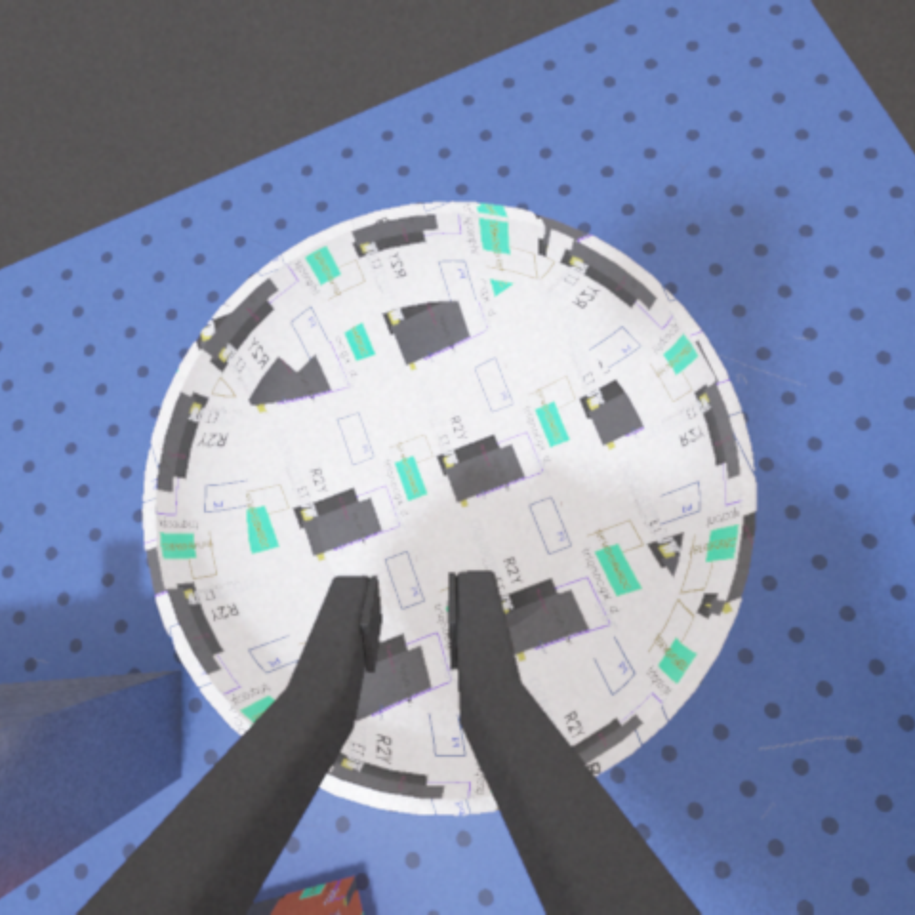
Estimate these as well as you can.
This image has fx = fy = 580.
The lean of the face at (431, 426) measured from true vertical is 90 degrees.
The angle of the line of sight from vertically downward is 11 degrees.
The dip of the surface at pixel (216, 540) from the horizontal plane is 59 degrees.
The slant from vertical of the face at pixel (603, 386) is 52 degrees.
